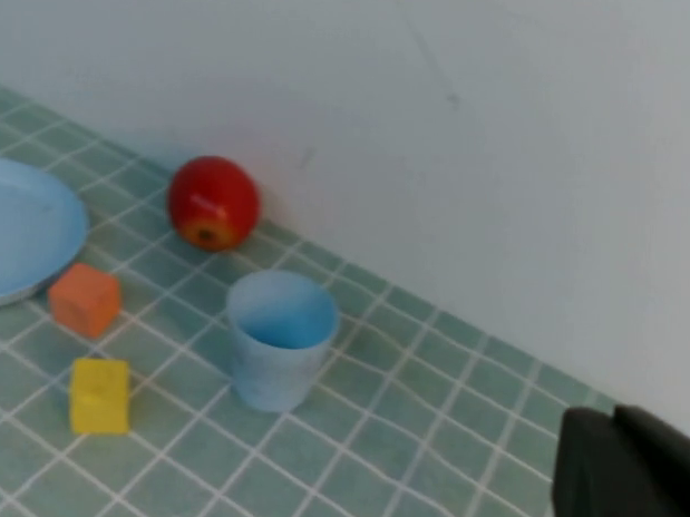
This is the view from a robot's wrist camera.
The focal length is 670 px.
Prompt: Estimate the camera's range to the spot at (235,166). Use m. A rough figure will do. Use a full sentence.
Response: The z-distance from the camera to the spot at (235,166) is 0.60 metres.

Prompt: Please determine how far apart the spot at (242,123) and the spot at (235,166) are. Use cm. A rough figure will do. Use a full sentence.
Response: The spot at (242,123) and the spot at (235,166) are 4 centimetres apart.

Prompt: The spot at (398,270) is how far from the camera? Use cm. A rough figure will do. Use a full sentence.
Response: The distance between the lens and the spot at (398,270) is 61 centimetres.

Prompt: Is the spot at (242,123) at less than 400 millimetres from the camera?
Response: No

